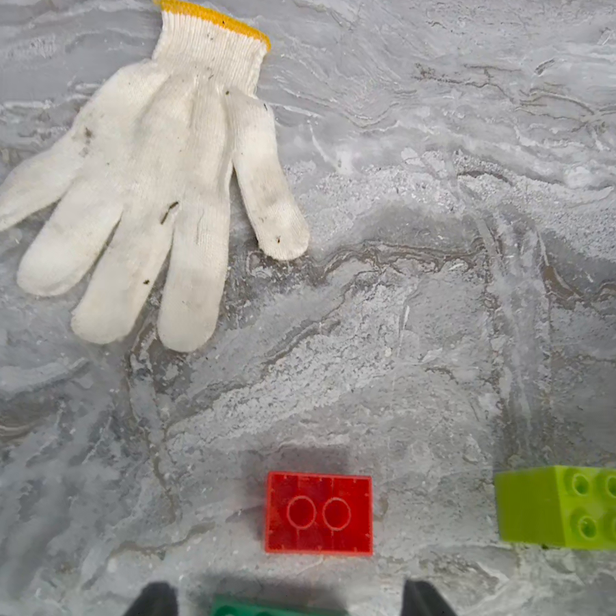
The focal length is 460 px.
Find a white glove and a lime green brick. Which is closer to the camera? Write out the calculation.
White glove: at (176, 122), depth ≈ 26.7 cm
Lime green brick: at (569, 506), depth ≈ 20.0 cm
Compare the depths: 20.0 < 26.7
Closer to the camera: lime green brick
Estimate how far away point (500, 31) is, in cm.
35.0
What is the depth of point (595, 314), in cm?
28.4
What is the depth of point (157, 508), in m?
0.21
